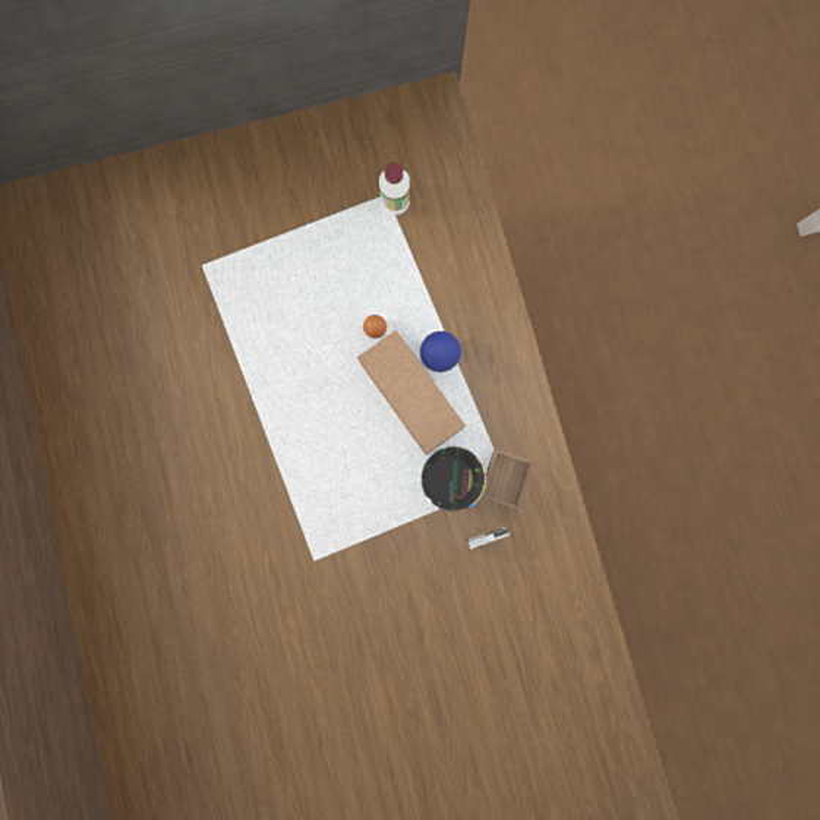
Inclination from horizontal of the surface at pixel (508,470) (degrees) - 0°
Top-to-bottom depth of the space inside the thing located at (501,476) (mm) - 11 mm
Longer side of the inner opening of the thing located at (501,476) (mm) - 69 mm
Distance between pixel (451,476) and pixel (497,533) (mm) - 115 mm
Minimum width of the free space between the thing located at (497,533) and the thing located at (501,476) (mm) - 33 mm
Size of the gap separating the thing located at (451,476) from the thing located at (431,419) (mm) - 7 mm
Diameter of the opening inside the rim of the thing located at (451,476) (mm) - 94 mm
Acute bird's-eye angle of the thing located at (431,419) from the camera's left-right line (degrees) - 54°
